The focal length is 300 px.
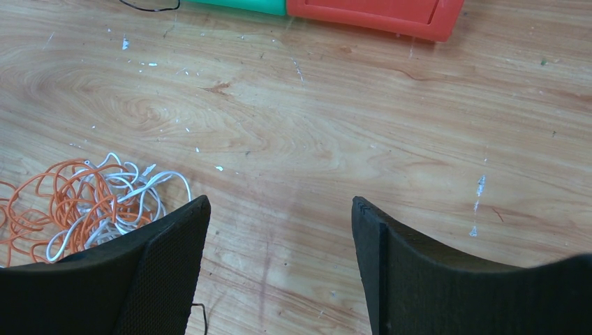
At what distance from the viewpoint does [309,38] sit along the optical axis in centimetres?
25.4

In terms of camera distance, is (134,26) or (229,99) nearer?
(229,99)

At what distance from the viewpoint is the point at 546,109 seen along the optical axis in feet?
0.68

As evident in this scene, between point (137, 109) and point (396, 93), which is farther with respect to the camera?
point (137, 109)

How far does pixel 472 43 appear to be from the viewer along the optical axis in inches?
8.98

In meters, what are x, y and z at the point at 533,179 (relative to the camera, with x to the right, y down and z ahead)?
(0.161, 0.009, 0.199)

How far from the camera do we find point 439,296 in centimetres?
6.1

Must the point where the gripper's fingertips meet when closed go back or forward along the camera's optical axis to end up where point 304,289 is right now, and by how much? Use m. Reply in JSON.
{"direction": "forward", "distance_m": 0.059}

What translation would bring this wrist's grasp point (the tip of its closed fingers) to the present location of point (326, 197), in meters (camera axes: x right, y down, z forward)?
(0.030, 0.003, 0.071)

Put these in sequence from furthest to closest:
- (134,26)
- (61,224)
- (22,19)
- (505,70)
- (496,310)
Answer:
1. (22,19)
2. (134,26)
3. (61,224)
4. (505,70)
5. (496,310)

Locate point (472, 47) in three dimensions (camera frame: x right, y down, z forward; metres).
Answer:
(0.137, -0.090, 0.227)

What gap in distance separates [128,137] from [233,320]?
0.18 meters

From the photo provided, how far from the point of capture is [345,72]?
241mm

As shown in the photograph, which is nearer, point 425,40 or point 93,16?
point 425,40

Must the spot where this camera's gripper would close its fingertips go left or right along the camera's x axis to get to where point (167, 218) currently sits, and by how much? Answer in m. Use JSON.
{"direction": "left", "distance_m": 0.041}

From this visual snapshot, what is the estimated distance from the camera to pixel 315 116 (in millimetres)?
237

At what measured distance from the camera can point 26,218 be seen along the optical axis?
263 millimetres

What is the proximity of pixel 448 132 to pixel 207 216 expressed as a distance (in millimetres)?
176

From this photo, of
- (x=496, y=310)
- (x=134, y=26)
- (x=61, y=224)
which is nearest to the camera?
(x=496, y=310)

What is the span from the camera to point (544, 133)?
20.4 centimetres

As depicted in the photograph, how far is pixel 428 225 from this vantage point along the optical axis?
0.20m

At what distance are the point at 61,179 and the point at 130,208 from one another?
0.263 ft

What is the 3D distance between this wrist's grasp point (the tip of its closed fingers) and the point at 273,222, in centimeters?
7.8

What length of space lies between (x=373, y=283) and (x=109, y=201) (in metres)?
0.22

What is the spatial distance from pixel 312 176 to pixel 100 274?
0.17 m

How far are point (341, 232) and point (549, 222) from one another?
133 millimetres

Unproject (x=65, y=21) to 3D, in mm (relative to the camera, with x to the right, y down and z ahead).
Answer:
(-239, -152, 311)
